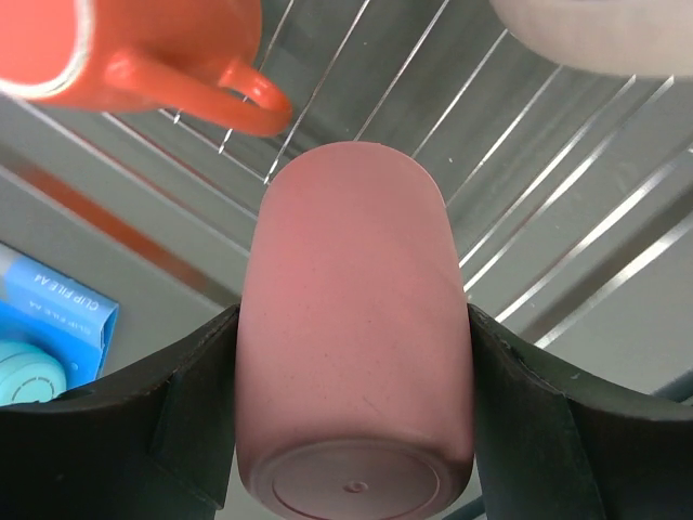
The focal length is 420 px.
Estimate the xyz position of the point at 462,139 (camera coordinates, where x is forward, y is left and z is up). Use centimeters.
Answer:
(23.3, -6.1, 6.7)

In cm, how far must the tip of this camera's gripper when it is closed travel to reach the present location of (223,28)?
12.7

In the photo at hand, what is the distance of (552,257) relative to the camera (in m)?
0.255

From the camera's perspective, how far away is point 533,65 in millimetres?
211

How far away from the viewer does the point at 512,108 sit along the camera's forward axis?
0.726 ft

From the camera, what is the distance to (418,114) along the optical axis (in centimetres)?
23.1

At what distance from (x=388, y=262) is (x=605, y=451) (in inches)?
2.44

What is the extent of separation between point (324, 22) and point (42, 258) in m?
0.285

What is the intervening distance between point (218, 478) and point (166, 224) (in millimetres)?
224

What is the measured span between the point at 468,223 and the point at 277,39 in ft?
0.490

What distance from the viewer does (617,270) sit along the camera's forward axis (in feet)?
0.468

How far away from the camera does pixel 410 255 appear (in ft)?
0.369

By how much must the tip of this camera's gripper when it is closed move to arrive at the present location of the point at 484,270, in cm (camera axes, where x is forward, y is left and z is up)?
(11.8, -8.3, 1.3)

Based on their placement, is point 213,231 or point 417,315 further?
point 213,231

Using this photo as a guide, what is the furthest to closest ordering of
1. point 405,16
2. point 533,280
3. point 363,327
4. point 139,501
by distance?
point 533,280 → point 405,16 → point 363,327 → point 139,501

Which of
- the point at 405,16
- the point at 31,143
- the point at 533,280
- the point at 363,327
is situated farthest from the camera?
the point at 31,143

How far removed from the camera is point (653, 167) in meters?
0.222

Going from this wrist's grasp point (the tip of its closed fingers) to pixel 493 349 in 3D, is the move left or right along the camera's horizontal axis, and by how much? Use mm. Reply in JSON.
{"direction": "right", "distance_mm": 35}

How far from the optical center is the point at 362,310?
100 millimetres

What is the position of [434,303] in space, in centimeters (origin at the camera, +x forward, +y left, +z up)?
(10.8, -2.1, -1.1)

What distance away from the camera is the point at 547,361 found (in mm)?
93

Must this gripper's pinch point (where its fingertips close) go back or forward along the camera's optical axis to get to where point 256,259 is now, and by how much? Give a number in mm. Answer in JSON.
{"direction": "back", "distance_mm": 24}

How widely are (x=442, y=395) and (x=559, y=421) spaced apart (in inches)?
1.06

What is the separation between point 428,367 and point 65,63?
0.438 ft

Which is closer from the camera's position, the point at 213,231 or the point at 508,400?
the point at 508,400

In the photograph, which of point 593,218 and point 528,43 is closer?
point 528,43

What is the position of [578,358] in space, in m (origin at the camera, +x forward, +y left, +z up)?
(0.285, -0.154, -0.066)
